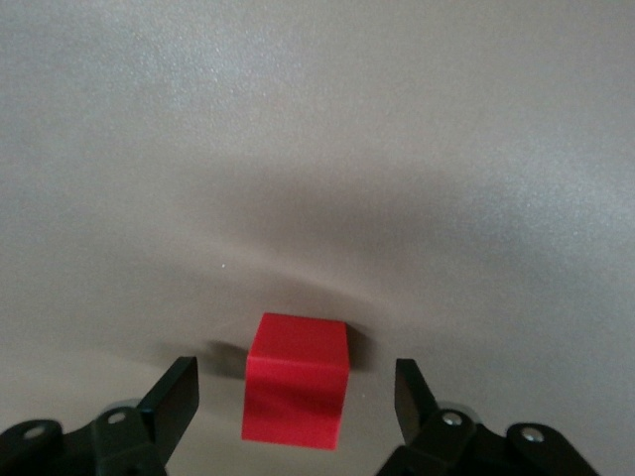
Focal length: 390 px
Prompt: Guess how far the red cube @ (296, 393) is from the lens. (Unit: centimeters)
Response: around 12.6 centimeters

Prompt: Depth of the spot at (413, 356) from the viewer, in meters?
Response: around 0.161 meters

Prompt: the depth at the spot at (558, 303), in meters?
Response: around 0.154 meters

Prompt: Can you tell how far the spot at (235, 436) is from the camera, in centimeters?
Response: around 17.1 centimeters

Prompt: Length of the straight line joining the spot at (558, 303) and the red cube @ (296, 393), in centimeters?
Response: around 11.0 centimeters

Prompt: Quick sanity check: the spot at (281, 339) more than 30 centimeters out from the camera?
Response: no

